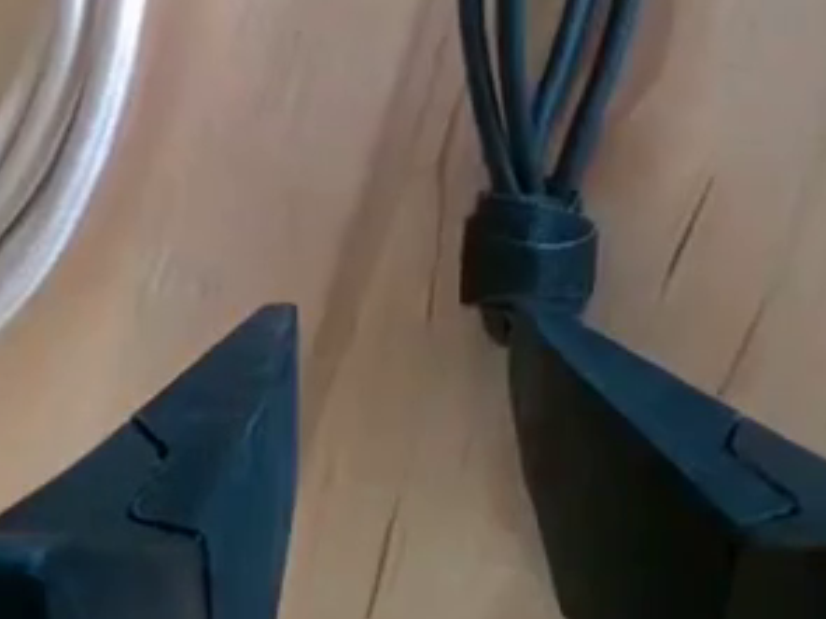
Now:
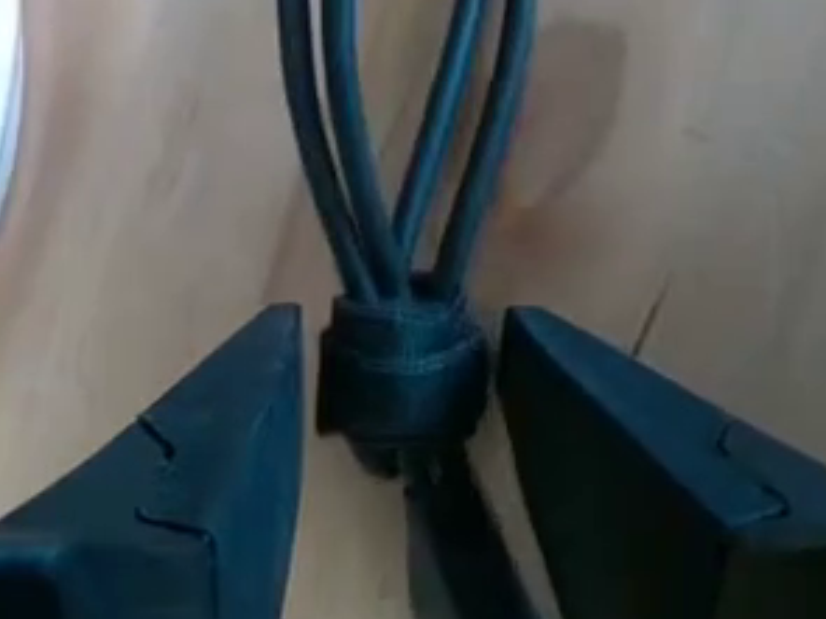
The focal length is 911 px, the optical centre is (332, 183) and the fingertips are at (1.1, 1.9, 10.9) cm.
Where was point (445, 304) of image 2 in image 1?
[566, 203]
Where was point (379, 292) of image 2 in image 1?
[520, 187]
